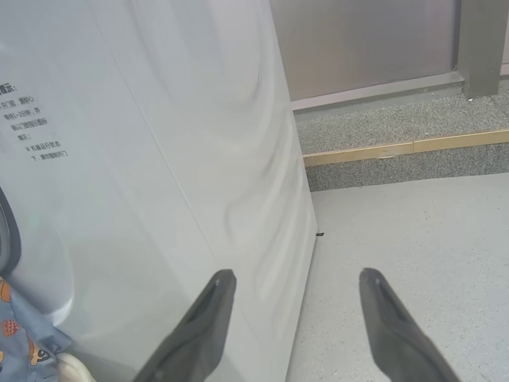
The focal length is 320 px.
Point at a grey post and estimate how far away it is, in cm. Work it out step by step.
Location: (482, 24)
Edge pixels: (458, 46), (503, 49)
Span in the image = √((503 − 458)² + (49 − 46)²) = 45 px
Real span ≈ 11.9 cm
Depth = focal length × real span / span in the image = 320 × 11.9 / 45 = 84.6 cm
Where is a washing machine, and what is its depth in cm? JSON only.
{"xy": [100, 108], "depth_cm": 19.4}
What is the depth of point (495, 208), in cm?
70.8
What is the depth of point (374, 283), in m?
0.105
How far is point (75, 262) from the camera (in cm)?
26.7
